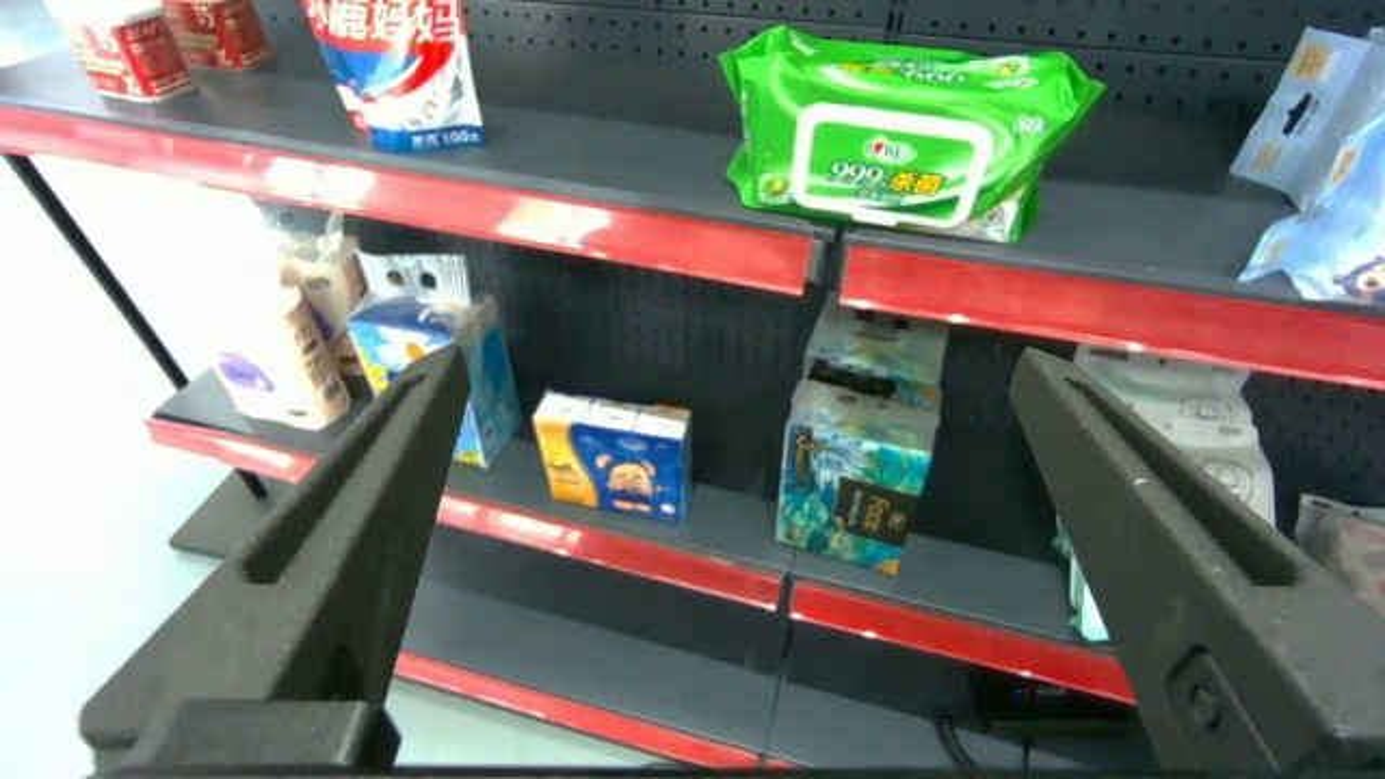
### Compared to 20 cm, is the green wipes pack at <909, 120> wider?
nope

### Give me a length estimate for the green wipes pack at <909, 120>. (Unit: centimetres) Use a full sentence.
The span of the green wipes pack at <909, 120> along its longest direction is 18.8 cm.

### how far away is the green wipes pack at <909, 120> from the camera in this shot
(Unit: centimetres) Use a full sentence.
Looking through the camera, the green wipes pack at <909, 120> is about 41.9 cm away.

